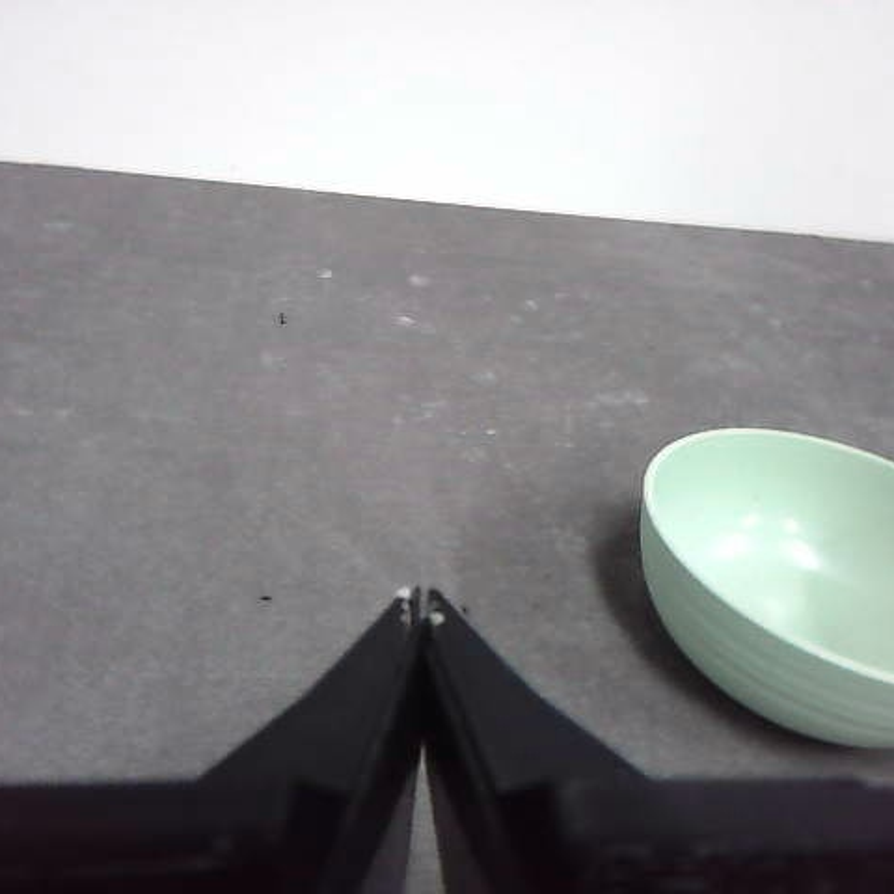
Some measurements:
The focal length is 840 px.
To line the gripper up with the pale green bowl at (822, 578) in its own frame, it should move 6.5 inches right and 3.9 inches down.
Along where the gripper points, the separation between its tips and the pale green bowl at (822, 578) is 7.5 inches.
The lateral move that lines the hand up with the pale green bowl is 6.5 inches right.
